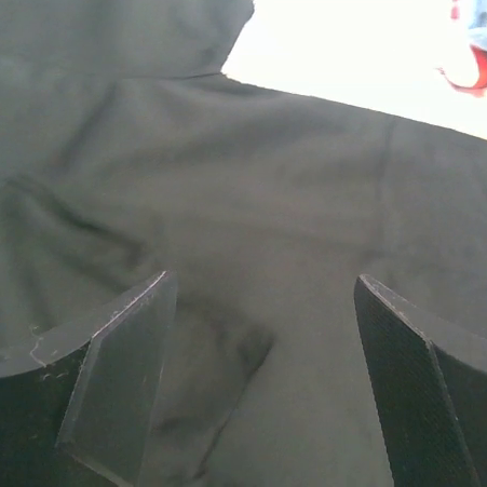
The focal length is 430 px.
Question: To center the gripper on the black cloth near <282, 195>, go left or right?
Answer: right

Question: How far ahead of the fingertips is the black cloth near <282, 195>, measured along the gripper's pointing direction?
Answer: approx. 88mm

